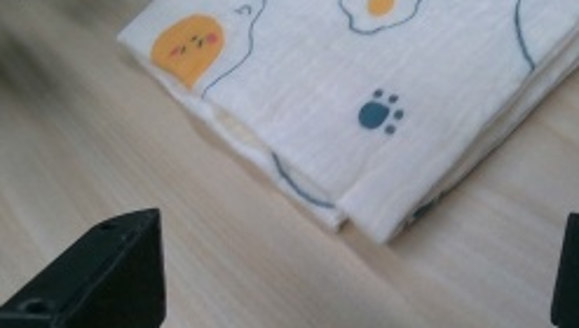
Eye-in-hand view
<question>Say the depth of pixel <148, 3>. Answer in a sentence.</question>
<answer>Along the camera's viewing axis, pixel <148, 3> is 25 cm out.</answer>
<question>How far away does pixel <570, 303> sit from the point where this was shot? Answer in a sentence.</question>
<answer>The camera sees pixel <570, 303> at a depth of 8 cm.</answer>
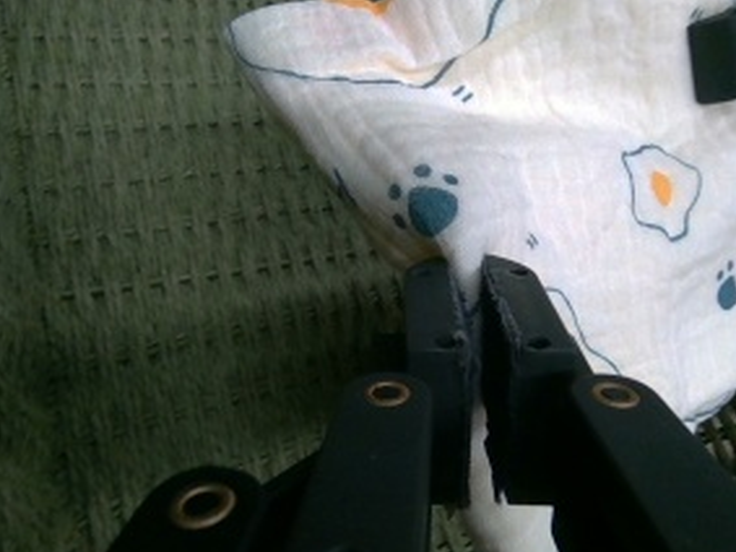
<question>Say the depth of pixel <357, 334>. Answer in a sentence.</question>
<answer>Along the camera's viewing axis, pixel <357, 334> is 25 cm out.</answer>
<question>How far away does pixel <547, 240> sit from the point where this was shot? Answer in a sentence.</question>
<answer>The camera sees pixel <547, 240> at a depth of 14 cm.</answer>
